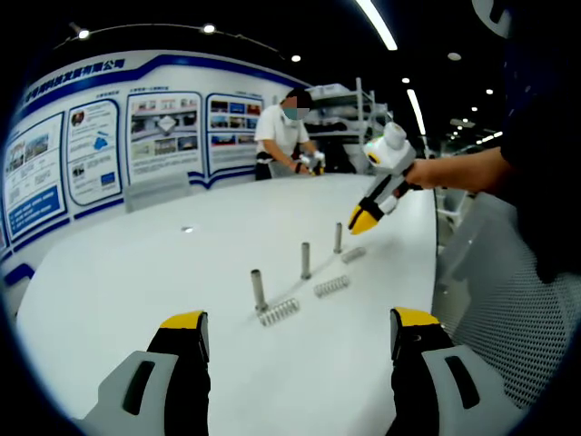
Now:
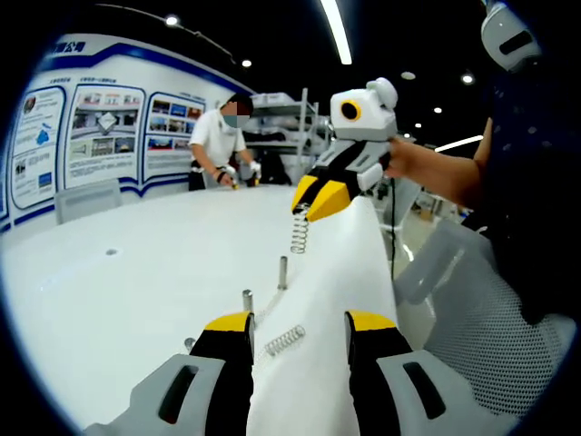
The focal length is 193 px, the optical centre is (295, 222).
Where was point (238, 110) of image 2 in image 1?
[298, 104]
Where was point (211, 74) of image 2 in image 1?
[263, 72]
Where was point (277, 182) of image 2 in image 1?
[342, 170]
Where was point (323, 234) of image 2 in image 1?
hidden
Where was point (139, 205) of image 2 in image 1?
[208, 194]
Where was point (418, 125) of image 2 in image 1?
[474, 109]
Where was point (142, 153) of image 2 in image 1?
[206, 149]
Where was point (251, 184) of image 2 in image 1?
[316, 173]
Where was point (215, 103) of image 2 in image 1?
[272, 98]
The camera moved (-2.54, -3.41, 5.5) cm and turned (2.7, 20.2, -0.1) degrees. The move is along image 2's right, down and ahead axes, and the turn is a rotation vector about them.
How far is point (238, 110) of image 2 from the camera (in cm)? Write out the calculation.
Match in image 1: (298, 104)
Lens distortion: too large to triangulate
Depth ~ 117.5 cm
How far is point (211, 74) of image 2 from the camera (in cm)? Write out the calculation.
Match in image 1: (263, 72)
Lens distortion: too large to triangulate
Depth ~ 212.5 cm
